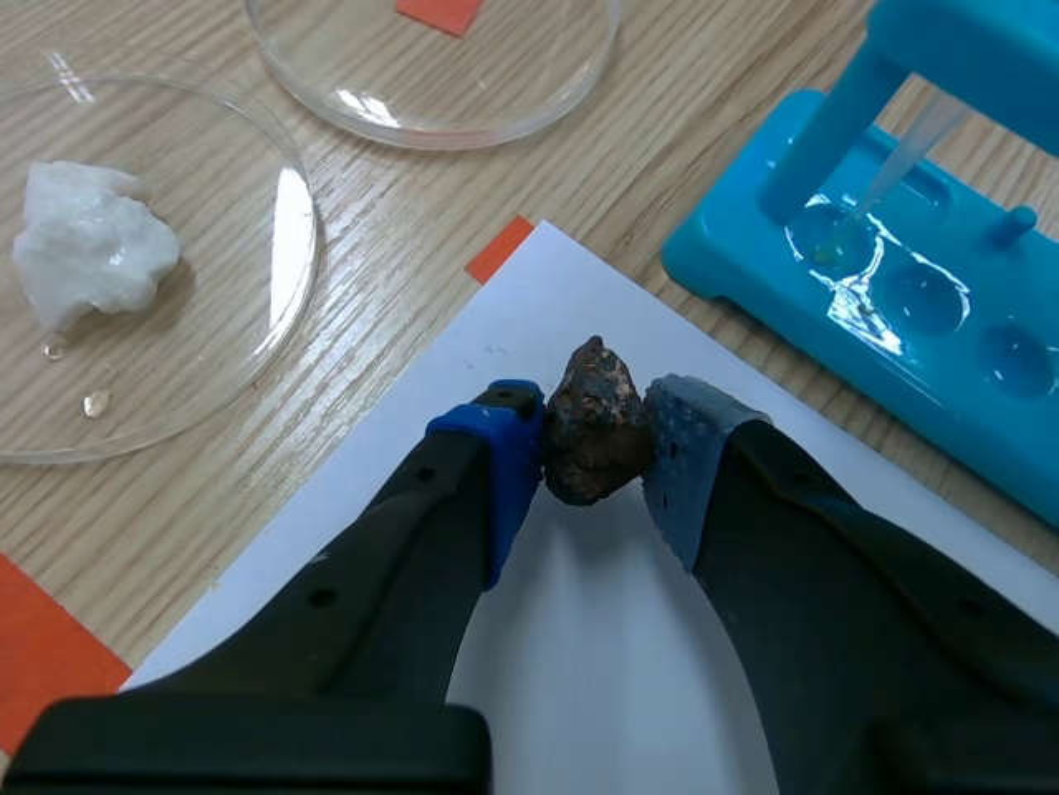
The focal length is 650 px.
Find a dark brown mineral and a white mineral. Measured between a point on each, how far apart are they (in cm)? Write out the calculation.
Dark brown mineral: pixel (594, 441), depth ~ 11.5 cm
White mineral: pixel (93, 259), depth ~ 11.8 cm
Gap in the image plane ~ 9.7 cm
Depth gap = 11.8 - 11.5 = 0.3 cm
Straight-line distance = sqrt(gap in the image plane**2 + depth gap**2) = sqrt(9.7**2 + 0.3**2) = 9.7 cm
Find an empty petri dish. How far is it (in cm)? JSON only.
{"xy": [498, 103], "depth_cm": 15.6}
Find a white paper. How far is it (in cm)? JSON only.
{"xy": [579, 664], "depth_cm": 11.6}
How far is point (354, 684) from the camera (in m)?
0.07
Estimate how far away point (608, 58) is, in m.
0.17
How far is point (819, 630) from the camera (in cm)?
8.4
